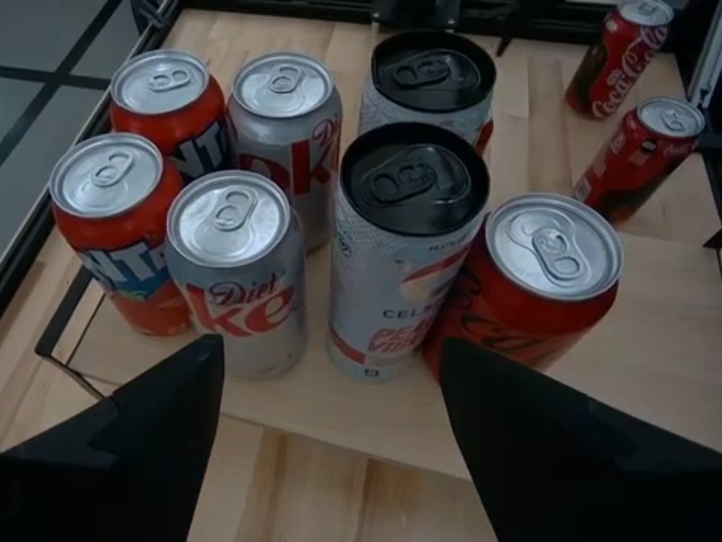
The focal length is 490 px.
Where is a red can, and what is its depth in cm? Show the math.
Pixel: (617, 57)
Edges: (598, 42), (641, 72)
Apparent size = sqrt((641 - 598)^2 + (72 - 42)^2) = 52 px
Real size ≈ 6.0 cm
Distance = focal length * real size / apparent size = 490 * 6.0 / 52 = 56.5 cm
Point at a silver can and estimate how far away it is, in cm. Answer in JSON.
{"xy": [233, 253], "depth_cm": 19.8}
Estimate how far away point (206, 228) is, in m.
0.207
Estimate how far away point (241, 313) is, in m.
0.214
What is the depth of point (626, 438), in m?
0.062
